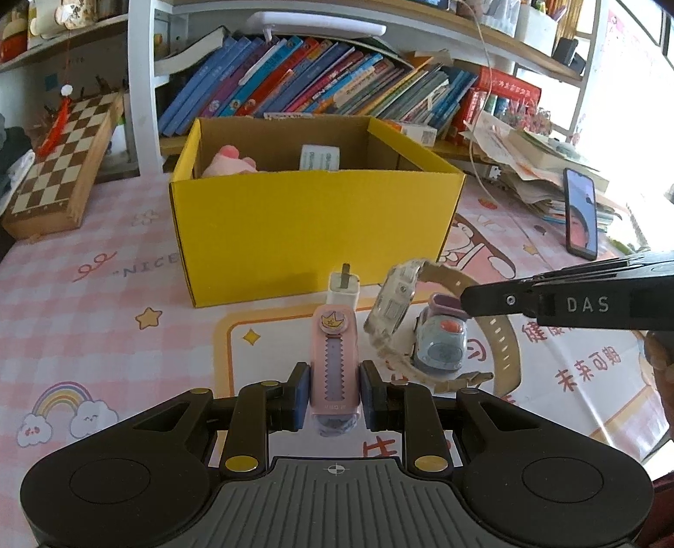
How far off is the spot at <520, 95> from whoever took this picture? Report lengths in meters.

0.627 m

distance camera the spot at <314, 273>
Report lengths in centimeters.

27.5 cm

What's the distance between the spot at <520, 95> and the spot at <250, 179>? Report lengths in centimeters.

77.2 cm

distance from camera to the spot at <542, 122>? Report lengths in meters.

0.624 m

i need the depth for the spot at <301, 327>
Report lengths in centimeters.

26.1 cm

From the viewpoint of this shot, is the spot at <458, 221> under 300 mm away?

no

